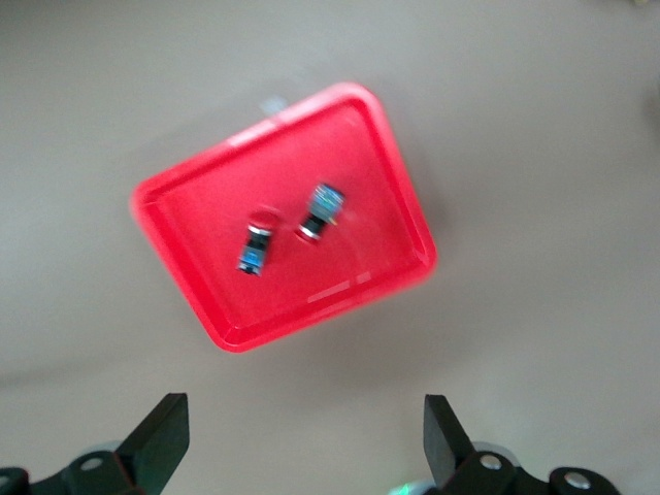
- How far would the fingers have to move in a straight line to touch the red tray located at (333, 138)?
- ~39.3 cm
